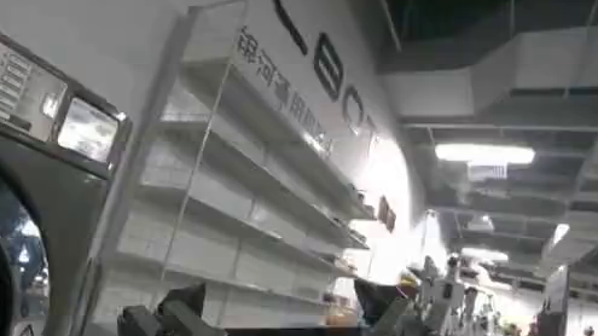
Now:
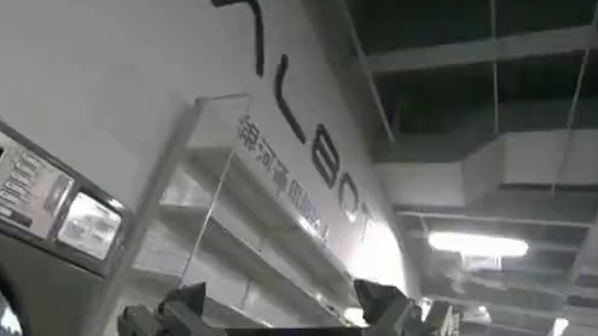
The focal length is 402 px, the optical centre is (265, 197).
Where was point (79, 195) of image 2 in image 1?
[74, 100]
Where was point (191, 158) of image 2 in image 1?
[188, 72]
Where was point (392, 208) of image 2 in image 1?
[398, 120]
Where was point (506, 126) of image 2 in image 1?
[522, 25]
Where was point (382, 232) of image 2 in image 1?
[388, 145]
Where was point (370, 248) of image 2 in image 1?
[375, 161]
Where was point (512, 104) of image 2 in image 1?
[530, 0]
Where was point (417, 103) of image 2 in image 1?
[427, 5]
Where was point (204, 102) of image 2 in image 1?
[198, 11]
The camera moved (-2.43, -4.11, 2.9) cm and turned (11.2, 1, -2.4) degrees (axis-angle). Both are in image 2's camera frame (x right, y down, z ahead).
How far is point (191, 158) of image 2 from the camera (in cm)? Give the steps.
Same point in image 1: (188, 72)
Lens distortion: small
Corrected for the turn = (188, 72) rotated by (-11.2, -1, 2.4) degrees = (187, 151)
Parallax in y = 151 - 158 = -7 px, too small to triangulate
Depth: about 200.1 cm
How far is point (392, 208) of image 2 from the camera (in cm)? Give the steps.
Same point in image 1: (398, 120)
Lens distortion: small
Corrected for the turn = (398, 120) rotated by (-11.2, -1, 2.4) degrees = (390, 205)
Parallax in y = 205 - 208 = -3 px, too small to triangulate
Depth: about 604.0 cm
